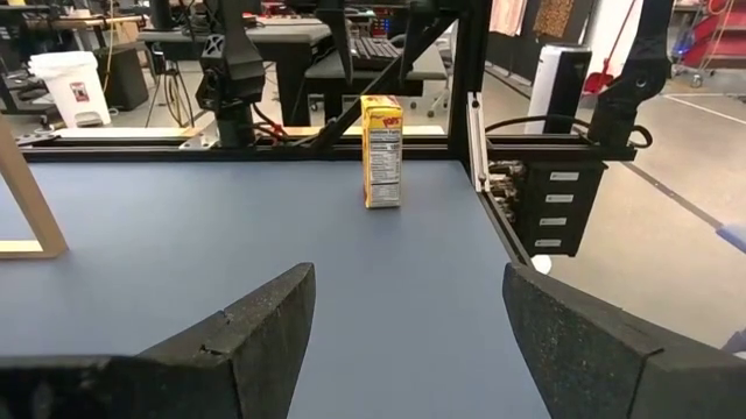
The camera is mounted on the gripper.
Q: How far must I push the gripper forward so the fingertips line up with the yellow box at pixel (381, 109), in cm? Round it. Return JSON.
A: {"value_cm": 32}
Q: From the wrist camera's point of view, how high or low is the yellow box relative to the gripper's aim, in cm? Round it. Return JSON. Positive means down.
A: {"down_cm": -2}
